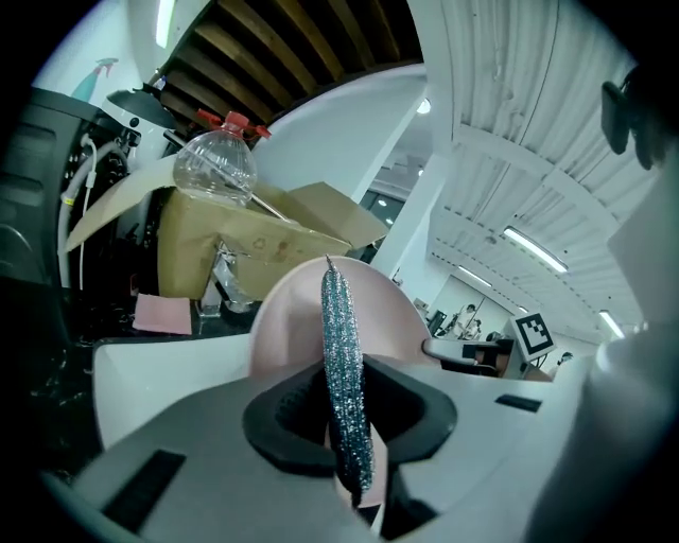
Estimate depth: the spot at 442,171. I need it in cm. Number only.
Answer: 140.5
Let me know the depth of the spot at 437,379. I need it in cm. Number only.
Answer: 6.5
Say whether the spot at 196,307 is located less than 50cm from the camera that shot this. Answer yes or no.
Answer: yes
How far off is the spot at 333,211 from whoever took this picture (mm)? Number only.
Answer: 759
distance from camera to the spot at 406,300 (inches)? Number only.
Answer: 9.2
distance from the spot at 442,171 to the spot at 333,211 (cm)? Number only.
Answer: 155.1
